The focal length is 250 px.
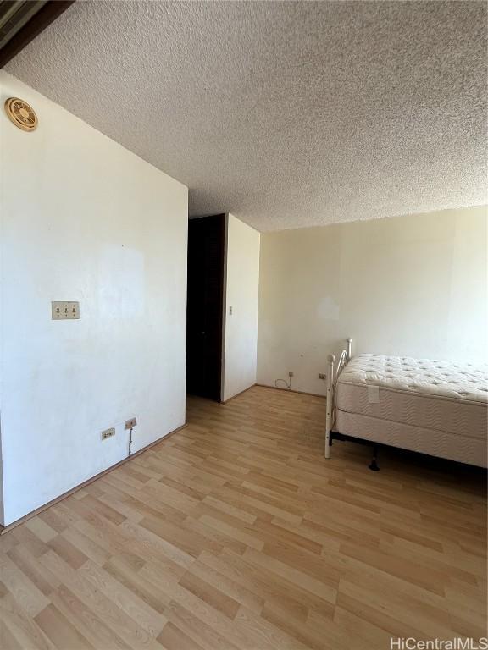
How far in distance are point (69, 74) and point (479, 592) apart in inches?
126

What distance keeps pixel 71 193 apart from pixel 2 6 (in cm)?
76

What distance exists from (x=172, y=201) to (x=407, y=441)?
111 inches

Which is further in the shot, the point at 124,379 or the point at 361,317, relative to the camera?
the point at 361,317

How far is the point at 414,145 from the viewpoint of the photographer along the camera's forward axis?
1728mm

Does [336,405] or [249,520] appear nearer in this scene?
[249,520]

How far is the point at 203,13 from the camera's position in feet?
3.21

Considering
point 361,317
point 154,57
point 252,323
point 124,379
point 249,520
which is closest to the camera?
point 154,57

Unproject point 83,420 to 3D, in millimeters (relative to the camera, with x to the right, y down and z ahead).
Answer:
(-1112, 660, 1712)

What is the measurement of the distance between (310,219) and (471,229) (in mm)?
1796

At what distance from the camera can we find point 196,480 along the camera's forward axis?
6.04ft

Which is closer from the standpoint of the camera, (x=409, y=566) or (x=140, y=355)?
(x=409, y=566)

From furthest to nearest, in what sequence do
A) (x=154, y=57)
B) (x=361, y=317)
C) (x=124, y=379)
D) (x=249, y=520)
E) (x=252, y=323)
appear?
(x=252, y=323) → (x=361, y=317) → (x=124, y=379) → (x=249, y=520) → (x=154, y=57)

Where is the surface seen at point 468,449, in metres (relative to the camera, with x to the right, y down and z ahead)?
(1.53, 0.85, 1.69)

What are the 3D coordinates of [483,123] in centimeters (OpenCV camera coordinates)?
(146, -123, 151)

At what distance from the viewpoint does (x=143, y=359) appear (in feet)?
7.00

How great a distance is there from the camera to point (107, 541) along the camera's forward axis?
1.35m

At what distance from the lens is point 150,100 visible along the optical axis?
141 cm

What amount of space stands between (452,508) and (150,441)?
2335 millimetres

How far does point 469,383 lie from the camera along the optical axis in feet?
6.46

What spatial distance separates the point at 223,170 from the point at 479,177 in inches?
87.7

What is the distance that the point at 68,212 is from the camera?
1.56 meters

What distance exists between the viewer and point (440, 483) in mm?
1891
